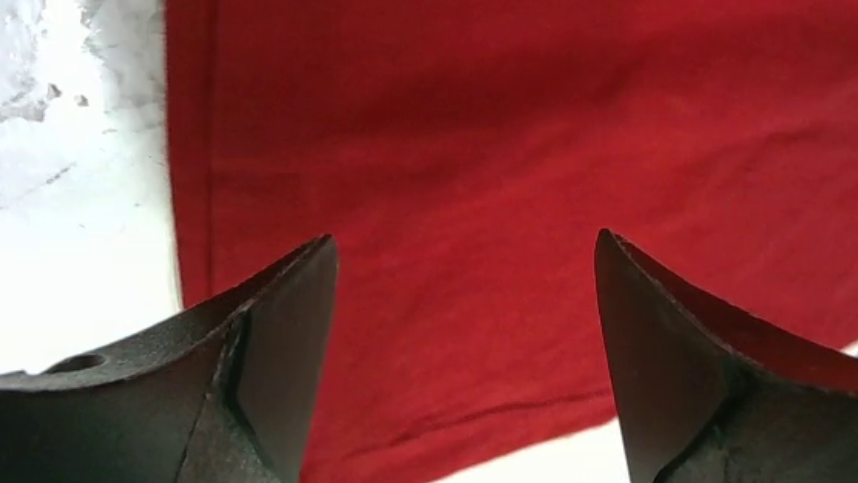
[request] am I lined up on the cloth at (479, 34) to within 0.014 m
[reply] No.
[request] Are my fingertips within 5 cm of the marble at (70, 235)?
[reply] No.
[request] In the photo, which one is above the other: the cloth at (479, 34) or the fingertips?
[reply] The cloth at (479, 34) appears above the fingertips in the photo.
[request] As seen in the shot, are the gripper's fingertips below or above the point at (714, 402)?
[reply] In the shot, the gripper's fingertips are above the point at (714, 402).
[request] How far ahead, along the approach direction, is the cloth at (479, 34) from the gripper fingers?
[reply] The cloth at (479, 34): 4.9 cm.
